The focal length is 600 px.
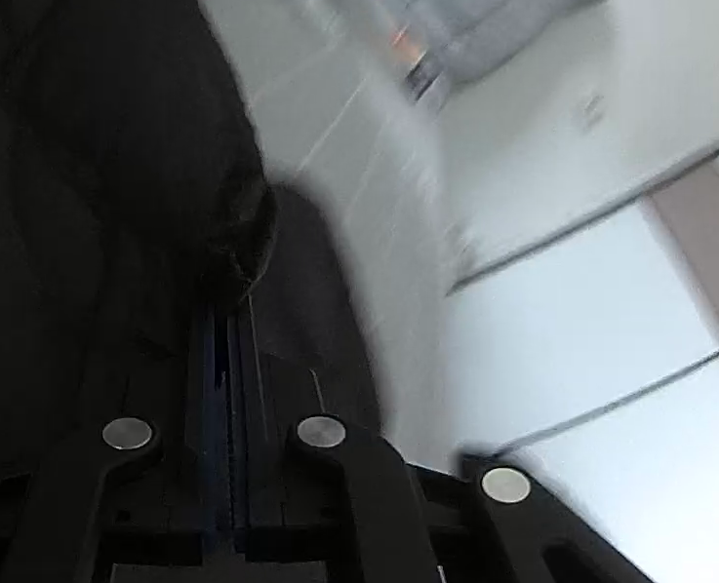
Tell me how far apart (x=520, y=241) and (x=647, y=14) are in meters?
0.88

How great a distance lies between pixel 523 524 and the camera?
74 millimetres

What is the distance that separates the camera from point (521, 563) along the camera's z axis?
0.07 metres

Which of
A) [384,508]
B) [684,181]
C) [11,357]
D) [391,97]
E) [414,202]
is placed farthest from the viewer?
[684,181]

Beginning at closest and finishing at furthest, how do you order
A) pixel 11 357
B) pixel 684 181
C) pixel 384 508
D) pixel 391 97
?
pixel 384 508 < pixel 11 357 < pixel 391 97 < pixel 684 181

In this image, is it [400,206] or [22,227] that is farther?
[400,206]

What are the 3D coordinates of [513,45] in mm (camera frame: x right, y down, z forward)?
(482, -687, 1635)

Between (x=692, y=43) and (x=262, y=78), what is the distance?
1722mm

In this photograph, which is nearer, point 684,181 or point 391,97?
point 391,97

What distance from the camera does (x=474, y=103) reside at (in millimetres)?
1765

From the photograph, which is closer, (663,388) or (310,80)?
(310,80)

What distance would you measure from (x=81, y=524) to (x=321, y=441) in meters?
0.04

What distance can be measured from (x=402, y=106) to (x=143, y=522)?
1.23 meters

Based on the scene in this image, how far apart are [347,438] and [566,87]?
6.218 feet

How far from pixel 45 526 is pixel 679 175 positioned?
6.859 feet

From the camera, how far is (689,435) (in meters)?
1.15

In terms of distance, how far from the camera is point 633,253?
5.520 ft

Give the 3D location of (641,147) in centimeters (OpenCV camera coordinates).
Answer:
(98.7, -42.6, 187.2)

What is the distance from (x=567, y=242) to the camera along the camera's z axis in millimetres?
1931

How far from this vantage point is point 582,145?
1.86 m

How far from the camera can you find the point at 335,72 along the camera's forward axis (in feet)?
2.80

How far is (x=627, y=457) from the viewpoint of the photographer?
121.7cm

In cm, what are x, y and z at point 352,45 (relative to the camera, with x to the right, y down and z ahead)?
(-0.1, -44.9, 105.1)
